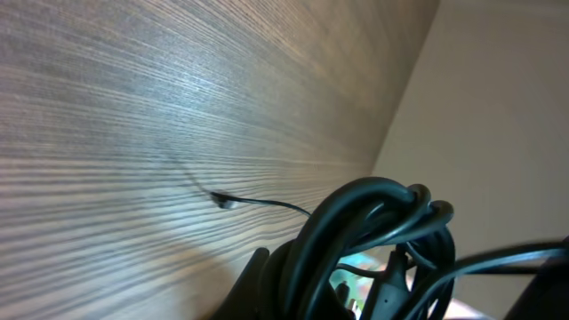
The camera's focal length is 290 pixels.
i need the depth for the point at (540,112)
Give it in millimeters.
about 694mm
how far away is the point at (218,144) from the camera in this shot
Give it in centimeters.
about 27.2cm
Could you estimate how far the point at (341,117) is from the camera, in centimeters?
about 50.1cm
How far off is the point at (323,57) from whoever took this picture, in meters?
about 0.371m
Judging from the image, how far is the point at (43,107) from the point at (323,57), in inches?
about 11.9in
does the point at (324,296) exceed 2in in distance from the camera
yep
